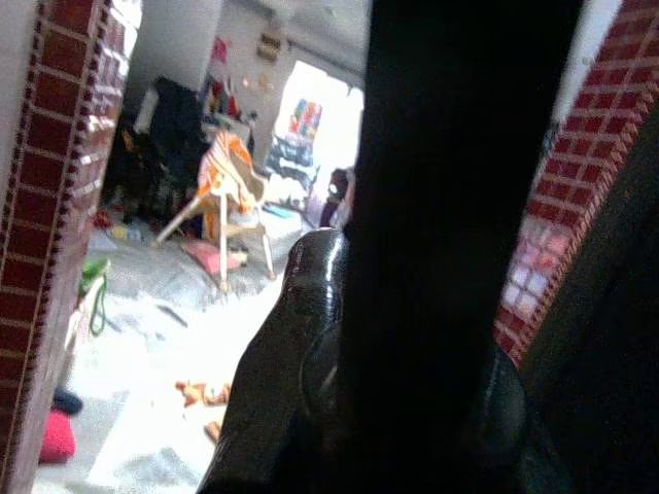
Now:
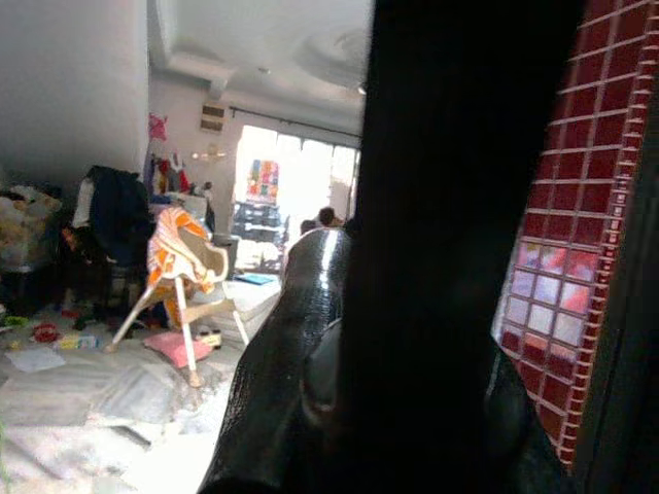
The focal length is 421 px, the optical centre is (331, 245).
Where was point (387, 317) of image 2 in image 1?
on the gripper
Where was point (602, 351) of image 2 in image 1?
[555, 303]
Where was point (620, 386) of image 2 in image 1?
[561, 329]
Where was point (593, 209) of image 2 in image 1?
[576, 203]
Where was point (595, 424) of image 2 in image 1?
[537, 351]
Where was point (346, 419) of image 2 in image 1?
on the gripper
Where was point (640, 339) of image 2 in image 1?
[584, 300]
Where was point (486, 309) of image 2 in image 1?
on the gripper
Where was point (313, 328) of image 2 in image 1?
on the gripper
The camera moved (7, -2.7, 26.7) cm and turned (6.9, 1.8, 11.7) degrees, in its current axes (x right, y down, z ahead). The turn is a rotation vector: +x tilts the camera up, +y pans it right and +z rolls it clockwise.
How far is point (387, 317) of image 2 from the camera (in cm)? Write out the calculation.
Match in image 1: it moves with the camera, so can't triangulate
Depth by eye ≈ 5.5 cm
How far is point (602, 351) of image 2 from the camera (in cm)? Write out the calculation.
Match in image 1: (555, 303)
Lens distortion: small
Corrected for the turn = (555, 303) rotated by (-6.9, -1.8, -11.7) degrees = (554, 308)
Shift in x = 554 - 602 = -48 px
Pixels from centre = 554 - 331 = 223 px
Depth = (focal length · move right - pixels from centre · move ahead) / shift = (421 · 7 - 223 · 26.7) / (-48) = (2947 - 5954.1) / (-48) = -3007.1 / (-48) = 62.6 cm
